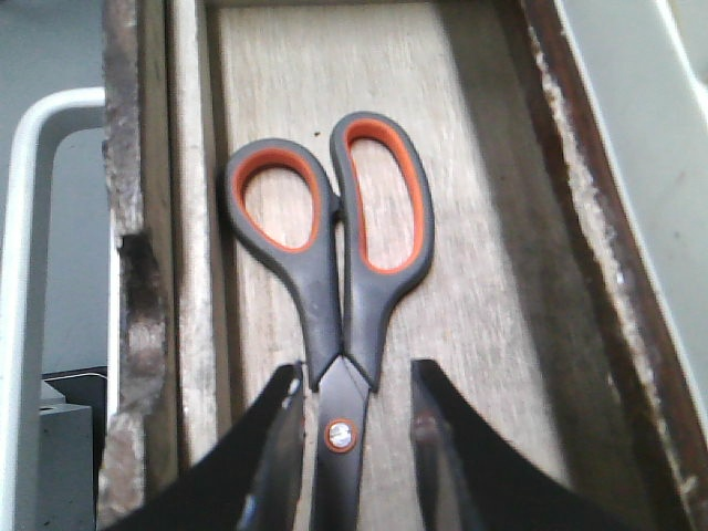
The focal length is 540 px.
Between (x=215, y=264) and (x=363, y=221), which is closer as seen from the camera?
(x=215, y=264)

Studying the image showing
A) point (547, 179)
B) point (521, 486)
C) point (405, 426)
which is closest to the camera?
point (521, 486)

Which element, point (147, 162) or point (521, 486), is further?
point (147, 162)

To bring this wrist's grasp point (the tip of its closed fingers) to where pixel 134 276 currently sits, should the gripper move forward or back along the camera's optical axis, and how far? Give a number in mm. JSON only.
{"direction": "forward", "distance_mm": 18}

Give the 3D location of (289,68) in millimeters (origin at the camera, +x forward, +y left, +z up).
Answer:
(233, 30, 80)

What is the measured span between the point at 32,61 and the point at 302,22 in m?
1.245

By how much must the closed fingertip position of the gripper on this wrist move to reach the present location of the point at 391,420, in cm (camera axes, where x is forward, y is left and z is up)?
(6.9, -1.1, -2.5)

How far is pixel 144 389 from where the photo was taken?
0.419 feet

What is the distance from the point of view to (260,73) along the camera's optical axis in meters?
0.230

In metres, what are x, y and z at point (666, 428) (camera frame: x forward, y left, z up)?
(0.106, -0.060, -0.034)

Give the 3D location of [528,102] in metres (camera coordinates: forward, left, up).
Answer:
(0.138, -0.043, 0.038)

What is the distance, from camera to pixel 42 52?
1228 millimetres

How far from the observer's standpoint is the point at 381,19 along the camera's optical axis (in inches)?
9.69

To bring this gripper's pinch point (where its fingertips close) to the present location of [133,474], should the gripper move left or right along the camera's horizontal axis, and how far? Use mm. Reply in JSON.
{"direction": "left", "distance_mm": 45}

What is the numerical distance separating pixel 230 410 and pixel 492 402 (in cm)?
9.0

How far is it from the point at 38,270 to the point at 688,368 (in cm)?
16.3

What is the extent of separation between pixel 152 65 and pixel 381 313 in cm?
10.6

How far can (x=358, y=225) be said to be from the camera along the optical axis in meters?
0.200

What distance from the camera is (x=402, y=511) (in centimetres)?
17.7

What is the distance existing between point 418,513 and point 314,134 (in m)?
0.146

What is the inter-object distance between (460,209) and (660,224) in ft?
0.364

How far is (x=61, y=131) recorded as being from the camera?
17.2 cm

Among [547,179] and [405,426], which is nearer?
[547,179]

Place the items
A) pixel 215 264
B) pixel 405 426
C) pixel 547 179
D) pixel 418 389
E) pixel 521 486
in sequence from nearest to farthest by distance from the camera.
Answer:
pixel 521 486 < pixel 418 389 < pixel 547 179 < pixel 215 264 < pixel 405 426

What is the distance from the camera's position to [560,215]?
4.98 inches

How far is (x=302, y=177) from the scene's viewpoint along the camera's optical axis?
0.701 ft

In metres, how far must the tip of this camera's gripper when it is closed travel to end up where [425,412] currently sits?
0.024
